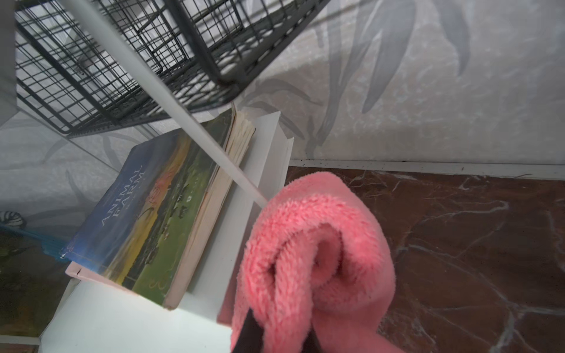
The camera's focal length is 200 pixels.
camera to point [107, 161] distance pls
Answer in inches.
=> It's about 25.7in away.
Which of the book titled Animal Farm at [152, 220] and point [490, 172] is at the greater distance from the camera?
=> point [490, 172]
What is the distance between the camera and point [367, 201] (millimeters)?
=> Looks like 327mm.
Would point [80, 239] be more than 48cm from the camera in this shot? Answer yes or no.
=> no
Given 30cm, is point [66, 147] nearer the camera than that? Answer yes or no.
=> no
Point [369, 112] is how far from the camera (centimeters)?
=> It's roughly 31.7cm from the lens.
